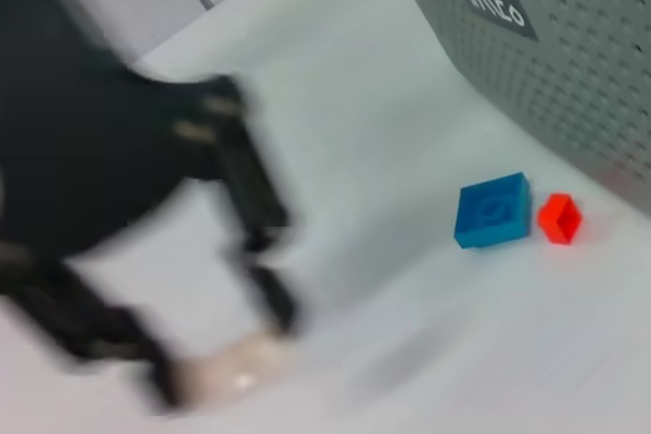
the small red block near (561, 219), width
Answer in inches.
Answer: About 0.7 inches
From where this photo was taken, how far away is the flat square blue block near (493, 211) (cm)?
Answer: About 39.7 centimeters
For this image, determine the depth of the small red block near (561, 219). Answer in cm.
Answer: About 37.2 centimeters
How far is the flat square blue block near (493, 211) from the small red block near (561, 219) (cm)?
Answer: About 3.7 centimeters
